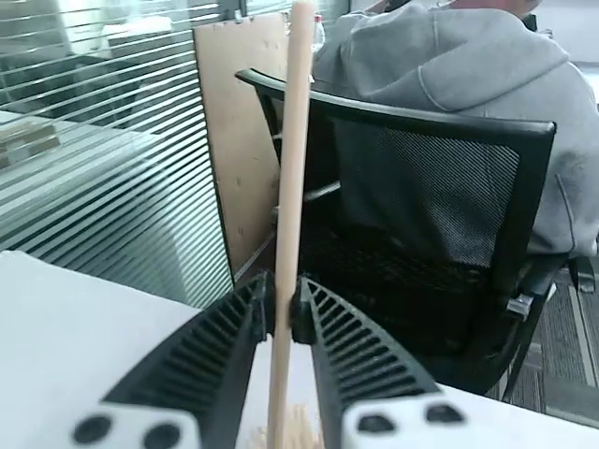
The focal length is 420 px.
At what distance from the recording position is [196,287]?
1133 millimetres

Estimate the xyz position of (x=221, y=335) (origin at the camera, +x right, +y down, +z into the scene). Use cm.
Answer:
(-2.1, 2.7, 10.2)

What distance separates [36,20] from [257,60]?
0.482 m

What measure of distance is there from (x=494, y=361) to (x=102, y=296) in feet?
2.094

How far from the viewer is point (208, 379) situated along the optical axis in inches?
3.47

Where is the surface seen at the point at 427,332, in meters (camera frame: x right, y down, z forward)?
(0.215, 0.197, 0.774)

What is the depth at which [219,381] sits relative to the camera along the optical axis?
3.44 inches

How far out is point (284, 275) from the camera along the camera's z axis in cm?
13.5

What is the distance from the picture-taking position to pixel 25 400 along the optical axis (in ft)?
1.396

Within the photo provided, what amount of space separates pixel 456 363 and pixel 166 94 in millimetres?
817

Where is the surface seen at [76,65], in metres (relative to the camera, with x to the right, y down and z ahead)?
(-0.422, -0.287, 0.765)

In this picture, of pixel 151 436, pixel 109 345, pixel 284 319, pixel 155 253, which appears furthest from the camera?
pixel 155 253

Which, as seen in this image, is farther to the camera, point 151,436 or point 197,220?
point 197,220

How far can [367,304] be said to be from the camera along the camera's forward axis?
81.7 centimetres

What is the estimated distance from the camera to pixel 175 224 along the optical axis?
3.354 feet

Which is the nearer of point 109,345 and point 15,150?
point 109,345

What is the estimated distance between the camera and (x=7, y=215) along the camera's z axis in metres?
0.689

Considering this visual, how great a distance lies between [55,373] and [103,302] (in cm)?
10.5

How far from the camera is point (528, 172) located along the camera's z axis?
517 millimetres

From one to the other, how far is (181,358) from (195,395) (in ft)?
0.039

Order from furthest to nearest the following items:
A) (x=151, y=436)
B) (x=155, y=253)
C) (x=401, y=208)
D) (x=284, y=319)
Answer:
1. (x=155, y=253)
2. (x=401, y=208)
3. (x=284, y=319)
4. (x=151, y=436)

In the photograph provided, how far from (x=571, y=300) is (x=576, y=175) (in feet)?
3.504

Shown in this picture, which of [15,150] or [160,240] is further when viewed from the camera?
[160,240]
